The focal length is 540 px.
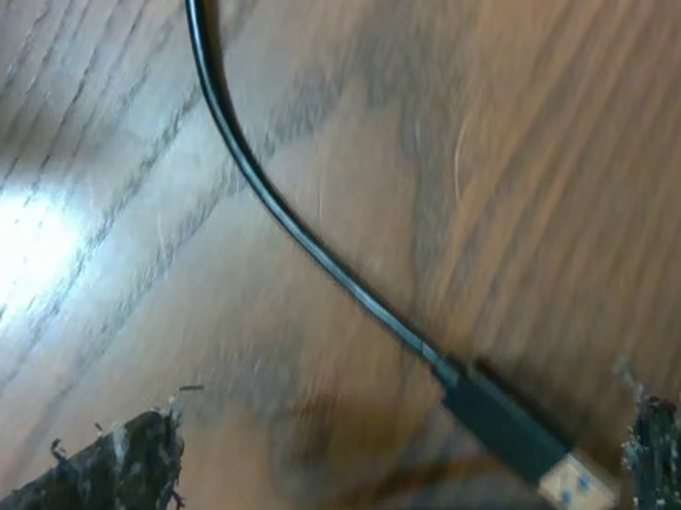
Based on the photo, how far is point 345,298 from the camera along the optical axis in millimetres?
139

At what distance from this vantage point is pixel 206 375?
13.8cm

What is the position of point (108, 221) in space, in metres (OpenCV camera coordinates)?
(-0.058, -0.008, 0.141)

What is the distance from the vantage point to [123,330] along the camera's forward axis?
13.9 cm

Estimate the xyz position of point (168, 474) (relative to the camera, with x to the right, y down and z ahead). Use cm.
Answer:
(-3.2, 4.1, 10.2)

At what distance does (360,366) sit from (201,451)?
0.146 feet

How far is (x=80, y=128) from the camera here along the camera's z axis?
142 millimetres

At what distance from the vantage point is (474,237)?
0.139 metres

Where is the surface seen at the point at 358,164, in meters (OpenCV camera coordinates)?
(0.005, -0.024, 0.141)

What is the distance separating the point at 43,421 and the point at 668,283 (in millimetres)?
165

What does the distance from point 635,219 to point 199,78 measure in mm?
121

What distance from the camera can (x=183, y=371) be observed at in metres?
0.138

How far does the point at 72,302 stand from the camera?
0.139m

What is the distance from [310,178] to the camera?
0.141 meters

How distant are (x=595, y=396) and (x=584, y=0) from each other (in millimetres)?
108

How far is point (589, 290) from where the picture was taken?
13.8 centimetres

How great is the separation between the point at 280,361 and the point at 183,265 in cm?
3.5

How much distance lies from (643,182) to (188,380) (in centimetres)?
13.1
